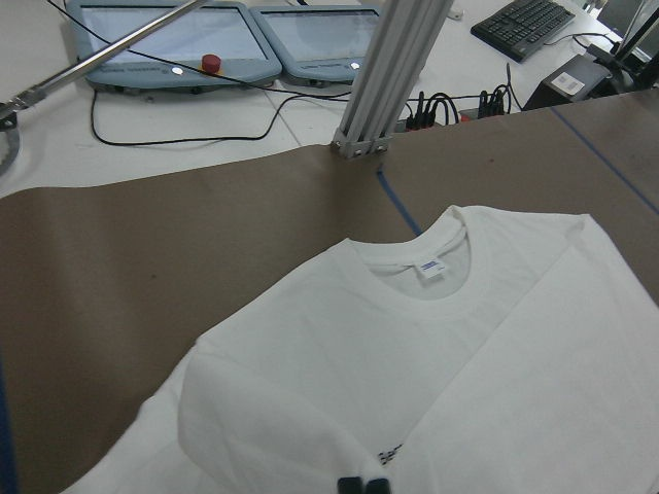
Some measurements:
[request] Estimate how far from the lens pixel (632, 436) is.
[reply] 43.6 cm
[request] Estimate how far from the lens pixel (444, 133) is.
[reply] 66.6 cm
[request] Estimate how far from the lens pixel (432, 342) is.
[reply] 44.5 cm
